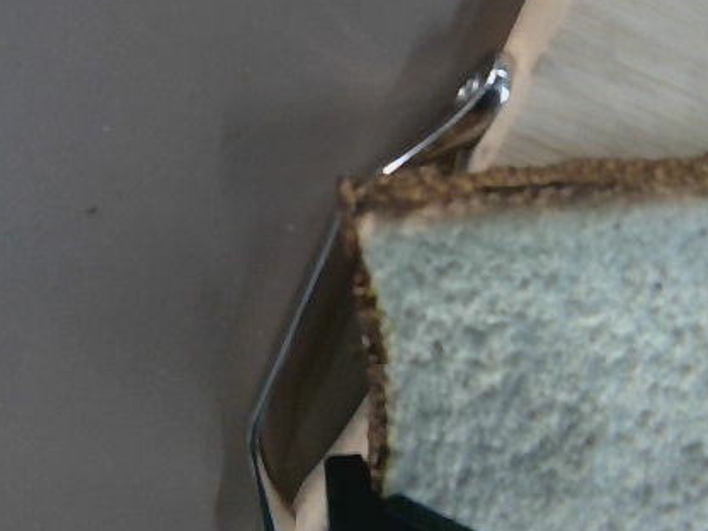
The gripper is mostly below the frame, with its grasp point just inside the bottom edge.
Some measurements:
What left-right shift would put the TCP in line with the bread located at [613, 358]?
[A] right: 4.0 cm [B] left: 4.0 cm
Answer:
A
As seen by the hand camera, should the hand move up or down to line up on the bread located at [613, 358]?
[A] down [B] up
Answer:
B
